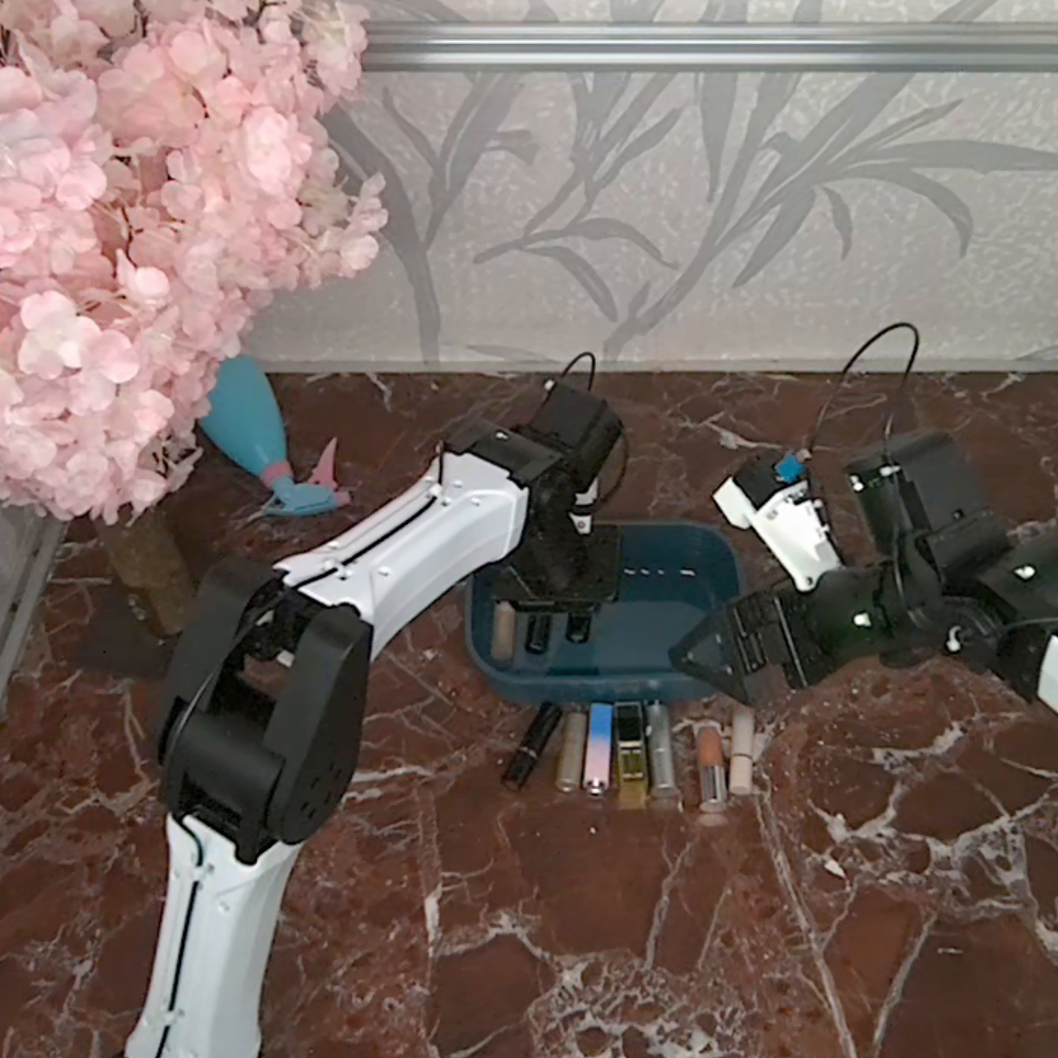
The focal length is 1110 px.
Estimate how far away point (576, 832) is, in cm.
90.7
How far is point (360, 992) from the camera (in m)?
0.824
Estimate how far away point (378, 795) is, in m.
0.920
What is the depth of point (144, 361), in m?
0.582
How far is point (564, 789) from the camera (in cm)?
91.9
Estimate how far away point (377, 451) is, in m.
1.164
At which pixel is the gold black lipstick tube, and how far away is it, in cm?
(629, 717), 95.1 cm
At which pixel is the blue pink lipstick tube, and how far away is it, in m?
(599, 718), 0.948 m
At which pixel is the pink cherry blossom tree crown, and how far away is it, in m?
(11, 272), 0.649 m
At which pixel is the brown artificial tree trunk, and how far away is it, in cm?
(144, 550), 91.9 cm
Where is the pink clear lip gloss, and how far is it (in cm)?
(709, 738), 94.2 cm
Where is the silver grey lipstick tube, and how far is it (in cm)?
(659, 727), 94.4 cm
